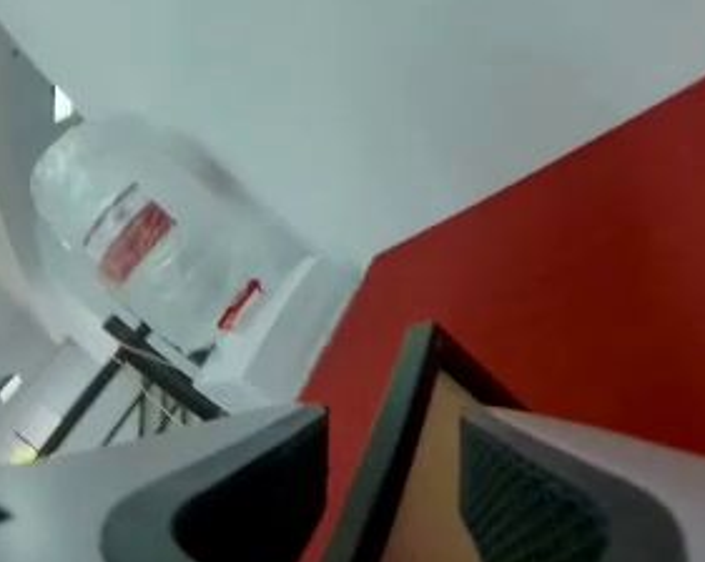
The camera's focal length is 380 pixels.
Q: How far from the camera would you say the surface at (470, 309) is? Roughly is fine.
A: 40 cm.
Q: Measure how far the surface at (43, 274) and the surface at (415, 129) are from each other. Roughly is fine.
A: 483 cm.
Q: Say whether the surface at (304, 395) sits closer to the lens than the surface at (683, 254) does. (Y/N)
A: N.
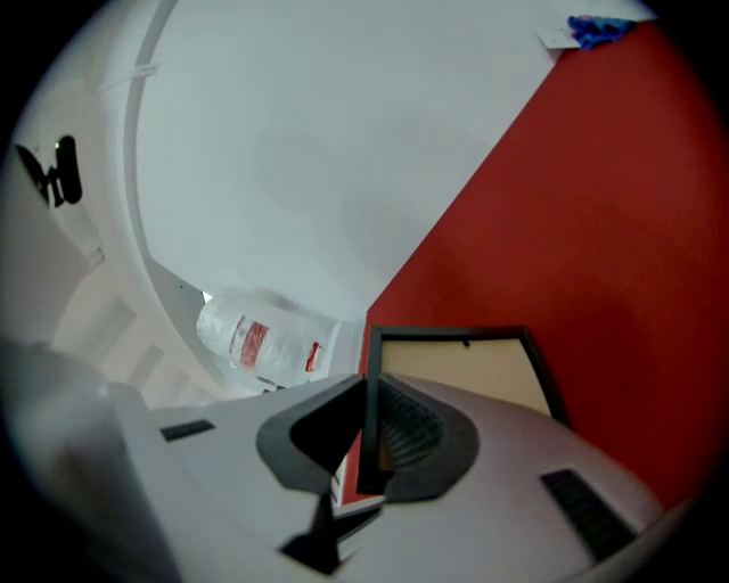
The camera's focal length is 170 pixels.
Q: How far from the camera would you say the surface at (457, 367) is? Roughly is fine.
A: 12 cm.
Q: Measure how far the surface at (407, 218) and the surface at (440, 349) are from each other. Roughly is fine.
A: 39 cm.
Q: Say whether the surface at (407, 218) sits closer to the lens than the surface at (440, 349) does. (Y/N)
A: N.
